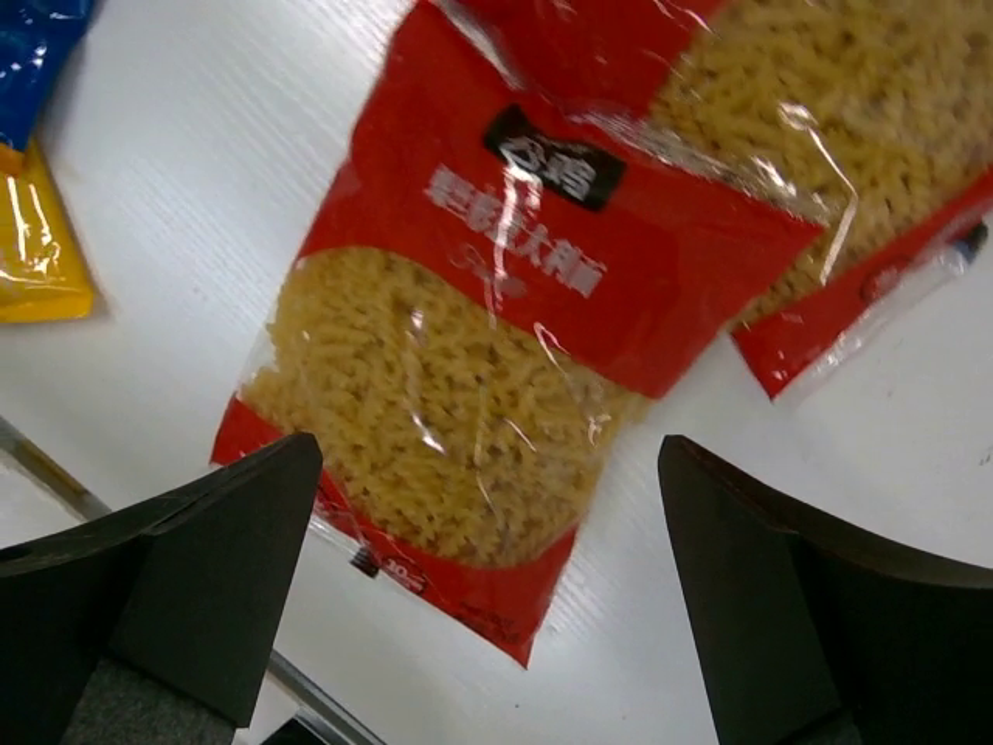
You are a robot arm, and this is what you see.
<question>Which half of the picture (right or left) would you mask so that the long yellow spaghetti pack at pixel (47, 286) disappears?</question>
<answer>left</answer>
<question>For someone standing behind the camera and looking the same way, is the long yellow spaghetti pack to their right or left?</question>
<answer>left</answer>
